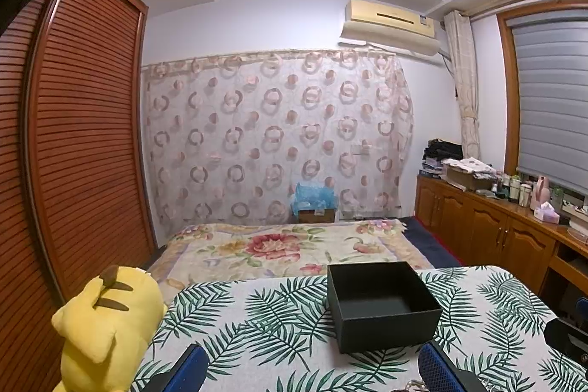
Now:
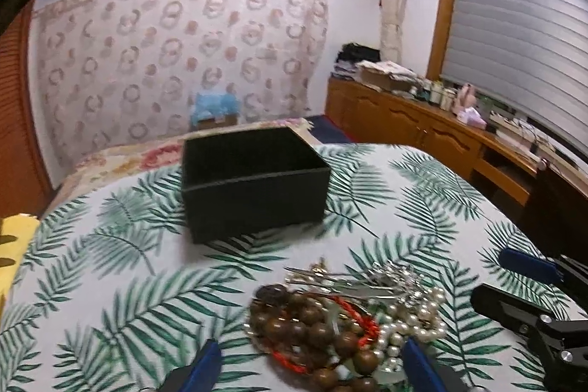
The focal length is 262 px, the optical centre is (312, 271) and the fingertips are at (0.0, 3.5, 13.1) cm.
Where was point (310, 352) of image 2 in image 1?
out of view
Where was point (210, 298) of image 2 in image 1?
out of view
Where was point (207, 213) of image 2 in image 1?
[353, 335]
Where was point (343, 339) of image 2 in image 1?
out of view
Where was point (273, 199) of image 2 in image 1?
[402, 330]
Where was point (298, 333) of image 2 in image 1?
out of view
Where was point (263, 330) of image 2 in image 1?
out of view
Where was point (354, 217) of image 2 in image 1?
[452, 340]
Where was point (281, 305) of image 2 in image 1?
out of view
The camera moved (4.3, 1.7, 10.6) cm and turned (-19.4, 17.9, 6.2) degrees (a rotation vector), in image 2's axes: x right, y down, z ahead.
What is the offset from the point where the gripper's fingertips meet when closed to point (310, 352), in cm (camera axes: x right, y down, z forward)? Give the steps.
Same point in image 1: out of view, so can't triangulate
Depth ≈ 13.6 cm
Right of the camera ≈ -0.1 cm
Down from the camera ≈ 4.4 cm
From the fingertips = (right, down, depth) - fingertips = (-0.1, 4.4, 13.6) - (0.0, 3.5, 13.1) = (-0.1, 0.9, 0.5) cm
Between the fingers? maybe
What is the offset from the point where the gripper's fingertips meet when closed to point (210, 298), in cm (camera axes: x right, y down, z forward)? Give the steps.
Same point in image 1: out of view, so can't triangulate
Depth ≈ 17.9 cm
Right of the camera ≈ -7.4 cm
Down from the camera ≈ 2.0 cm
From the fingertips = (right, down, depth) - fingertips = (-7.4, 2.0, 17.9) - (0.0, 3.5, 13.1) = (-7.4, -1.5, 4.8) cm
Between the fingers? no
